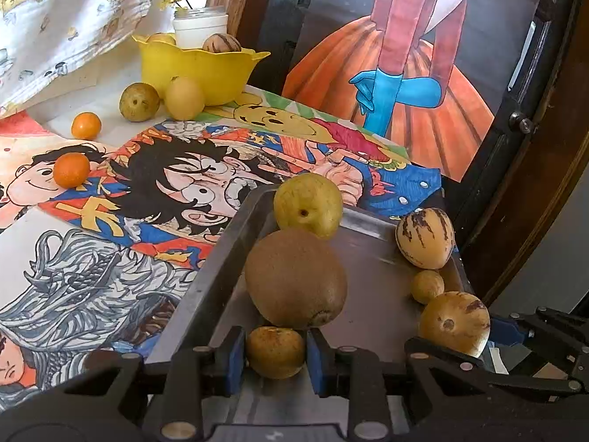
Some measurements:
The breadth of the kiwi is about 5.1 centimeters.
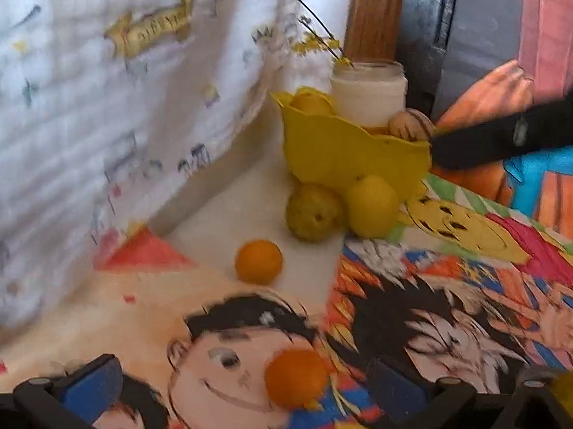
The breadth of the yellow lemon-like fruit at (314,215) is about 5.0 centimeters.
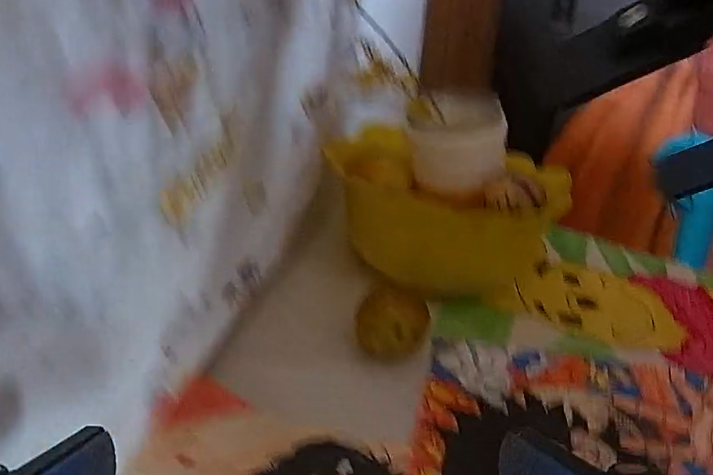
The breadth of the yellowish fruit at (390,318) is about 4.9 centimeters.
